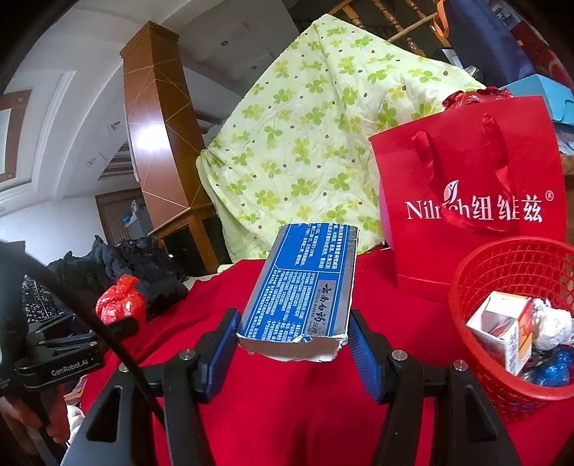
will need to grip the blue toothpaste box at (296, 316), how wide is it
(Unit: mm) Close to 54 millimetres.
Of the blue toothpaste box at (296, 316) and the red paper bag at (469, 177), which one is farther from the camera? The red paper bag is the more distant one.
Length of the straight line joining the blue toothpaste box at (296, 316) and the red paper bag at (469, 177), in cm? About 31.8 centimetres apart.
